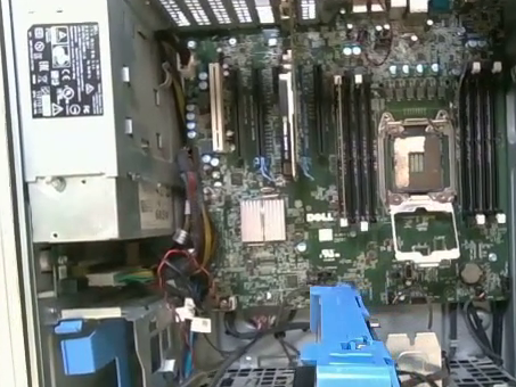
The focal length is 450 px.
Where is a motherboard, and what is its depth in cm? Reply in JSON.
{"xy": [346, 138], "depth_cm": 44.8}
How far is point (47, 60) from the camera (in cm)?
30.6
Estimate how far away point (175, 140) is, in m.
0.44
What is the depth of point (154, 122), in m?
0.39
